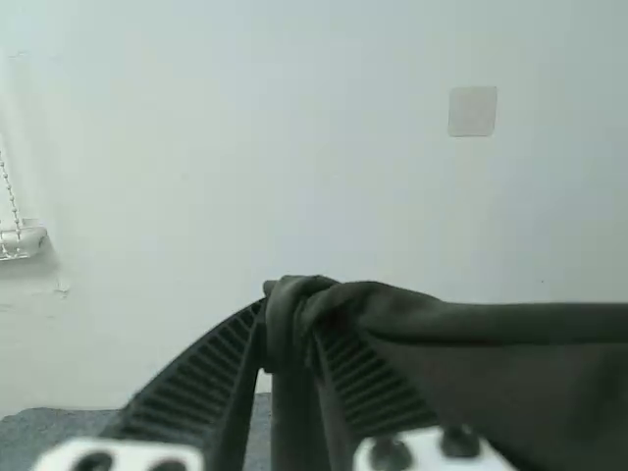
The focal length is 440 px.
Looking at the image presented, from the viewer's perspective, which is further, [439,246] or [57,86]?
[439,246]

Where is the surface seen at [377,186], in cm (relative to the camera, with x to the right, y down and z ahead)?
(8.0, -6.2, 54.5)

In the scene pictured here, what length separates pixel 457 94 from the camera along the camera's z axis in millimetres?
526

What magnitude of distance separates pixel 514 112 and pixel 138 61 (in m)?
0.434

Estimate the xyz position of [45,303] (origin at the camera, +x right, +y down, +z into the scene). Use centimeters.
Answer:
(-32.5, 8.1, 54.2)

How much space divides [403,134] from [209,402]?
0.486 m

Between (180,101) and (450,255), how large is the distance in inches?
15.05

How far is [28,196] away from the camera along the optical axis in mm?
501

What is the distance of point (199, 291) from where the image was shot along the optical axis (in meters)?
0.557

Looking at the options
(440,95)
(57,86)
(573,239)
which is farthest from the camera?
(573,239)

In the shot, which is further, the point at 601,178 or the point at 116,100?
the point at 601,178

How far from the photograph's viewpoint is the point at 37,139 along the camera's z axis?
1.593ft

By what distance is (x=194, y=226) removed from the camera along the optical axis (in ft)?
1.746

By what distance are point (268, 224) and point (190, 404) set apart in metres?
0.457

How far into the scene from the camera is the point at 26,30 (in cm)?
45.2

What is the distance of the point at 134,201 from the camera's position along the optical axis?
0.516m

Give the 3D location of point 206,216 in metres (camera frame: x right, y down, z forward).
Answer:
(-0.127, -0.025, 0.530)

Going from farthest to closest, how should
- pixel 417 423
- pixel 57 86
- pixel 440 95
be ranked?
pixel 440 95 > pixel 57 86 > pixel 417 423

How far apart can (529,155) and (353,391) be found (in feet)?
1.782

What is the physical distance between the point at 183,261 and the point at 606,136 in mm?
546

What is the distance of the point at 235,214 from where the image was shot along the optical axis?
0.534 metres

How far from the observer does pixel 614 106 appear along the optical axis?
0.543 meters
